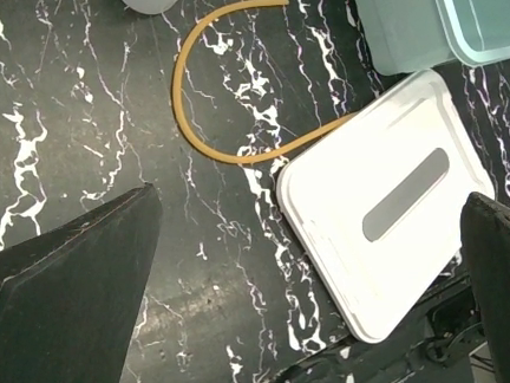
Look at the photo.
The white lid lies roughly 0.42m from the fingertips.
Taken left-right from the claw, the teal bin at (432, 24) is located 0.12m right.
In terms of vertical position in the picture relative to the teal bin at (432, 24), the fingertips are further down.
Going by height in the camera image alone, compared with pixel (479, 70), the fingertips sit lower.
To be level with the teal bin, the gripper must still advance 0.34m.
